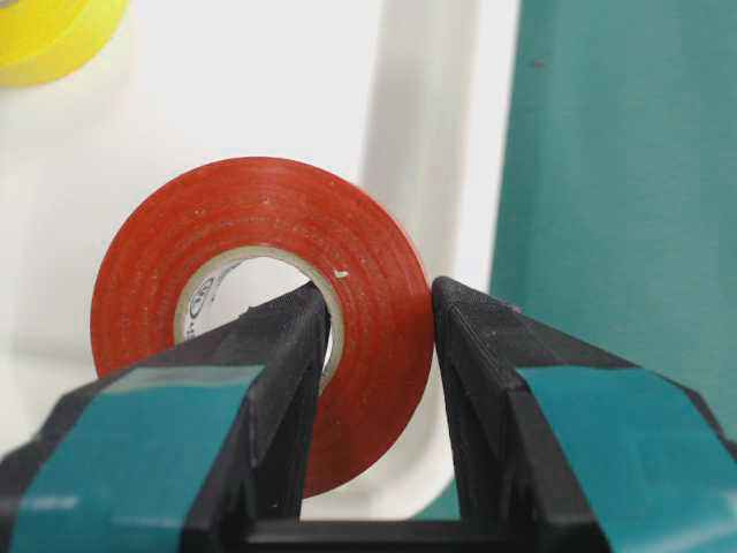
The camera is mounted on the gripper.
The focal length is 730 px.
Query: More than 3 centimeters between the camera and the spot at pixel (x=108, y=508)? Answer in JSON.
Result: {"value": true}
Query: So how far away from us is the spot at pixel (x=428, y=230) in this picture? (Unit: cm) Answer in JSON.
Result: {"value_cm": 22.0}
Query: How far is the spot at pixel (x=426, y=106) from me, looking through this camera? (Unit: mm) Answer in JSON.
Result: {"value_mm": 229}
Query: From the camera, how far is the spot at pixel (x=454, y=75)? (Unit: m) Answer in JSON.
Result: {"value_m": 0.220}
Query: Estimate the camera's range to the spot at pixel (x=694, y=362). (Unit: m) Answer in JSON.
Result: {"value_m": 0.214}
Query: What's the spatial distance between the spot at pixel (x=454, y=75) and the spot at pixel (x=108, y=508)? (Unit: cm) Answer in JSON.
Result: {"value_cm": 17.5}
